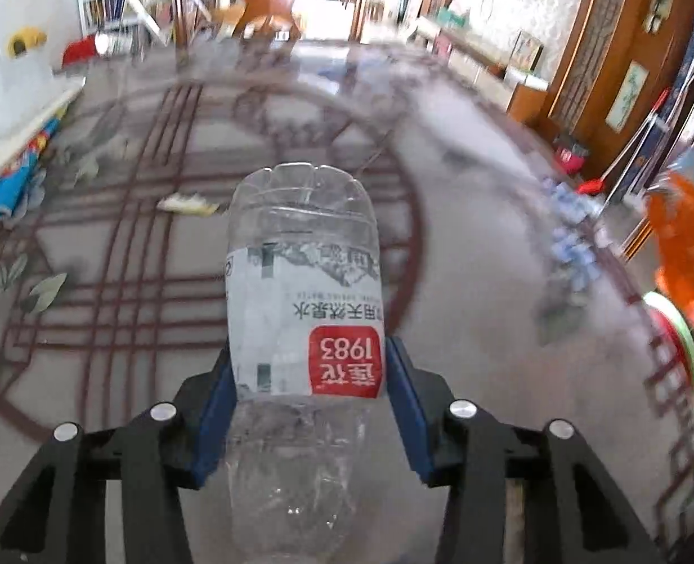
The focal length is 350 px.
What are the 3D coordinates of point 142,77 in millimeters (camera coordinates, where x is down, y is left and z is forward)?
(-298, 295, 377)

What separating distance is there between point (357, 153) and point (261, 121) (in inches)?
4.32

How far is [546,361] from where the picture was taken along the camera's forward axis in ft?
0.682

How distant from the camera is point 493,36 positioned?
2.469 m

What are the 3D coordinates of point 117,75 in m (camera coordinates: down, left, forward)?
(-0.320, 0.354, 0.382)

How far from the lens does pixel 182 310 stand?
0.189 m

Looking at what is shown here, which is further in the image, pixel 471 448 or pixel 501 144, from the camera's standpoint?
pixel 501 144

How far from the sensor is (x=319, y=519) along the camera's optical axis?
12.3cm

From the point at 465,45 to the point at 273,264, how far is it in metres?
3.323

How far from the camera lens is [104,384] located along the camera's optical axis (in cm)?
15.2

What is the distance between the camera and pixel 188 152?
0.908 ft

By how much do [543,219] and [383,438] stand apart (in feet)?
0.858

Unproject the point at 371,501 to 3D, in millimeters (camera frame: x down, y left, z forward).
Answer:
(108, -15, 146)

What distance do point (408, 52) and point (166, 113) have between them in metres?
0.490

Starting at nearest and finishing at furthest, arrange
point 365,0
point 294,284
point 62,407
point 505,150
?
point 294,284 < point 62,407 < point 505,150 < point 365,0

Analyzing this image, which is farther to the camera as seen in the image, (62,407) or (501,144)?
(501,144)

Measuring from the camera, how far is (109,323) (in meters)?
0.173

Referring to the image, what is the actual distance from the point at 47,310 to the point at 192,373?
11.8cm

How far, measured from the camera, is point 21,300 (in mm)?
163

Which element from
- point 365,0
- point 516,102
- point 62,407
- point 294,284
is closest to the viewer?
point 294,284

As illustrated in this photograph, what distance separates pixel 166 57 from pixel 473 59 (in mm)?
2852

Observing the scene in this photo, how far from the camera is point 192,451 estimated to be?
6.5 centimetres

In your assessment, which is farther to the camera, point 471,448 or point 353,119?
point 353,119
